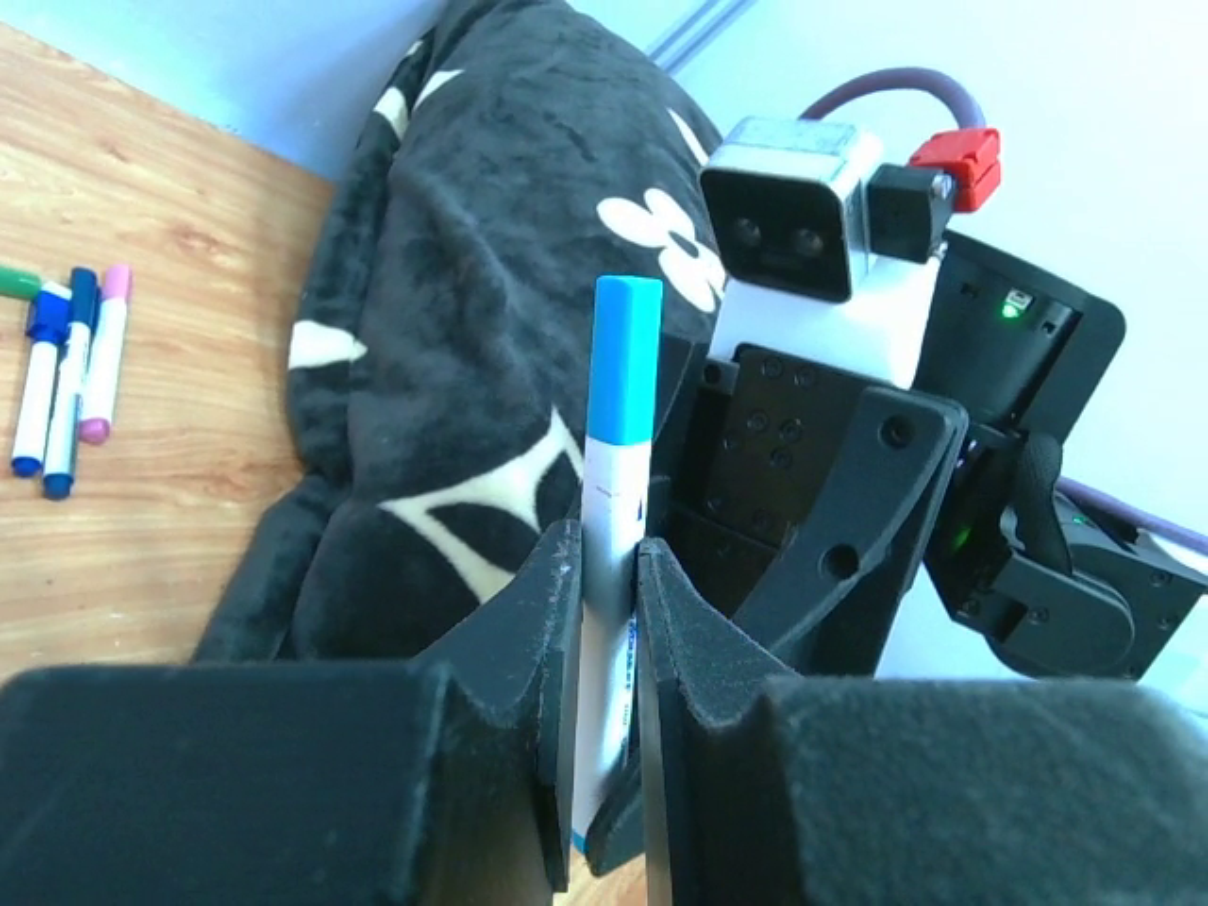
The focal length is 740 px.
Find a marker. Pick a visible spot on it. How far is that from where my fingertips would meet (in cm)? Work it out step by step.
Where the fingertips would meet: pixel (611, 551), depth: about 14.9 cm
Marker: pixel (623, 372), depth: about 13.2 cm
Ahead = object depth - fingertip depth = 13.2 - 14.9 = -1.7 cm
Right of the fingertips: about 0.2 cm
Down from the fingertips: about -3.4 cm
Straight-line distance = sqrt(ahead^2 + right^2 + down^2) = sqrt((-1.7)^2 + 0.2^2 + (-3.4)^2) = 3.8 cm
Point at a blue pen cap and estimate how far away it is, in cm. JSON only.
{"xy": [48, 310], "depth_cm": 34.2}
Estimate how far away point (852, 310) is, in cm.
19.2
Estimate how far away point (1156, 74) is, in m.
0.61
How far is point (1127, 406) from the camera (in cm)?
62.1
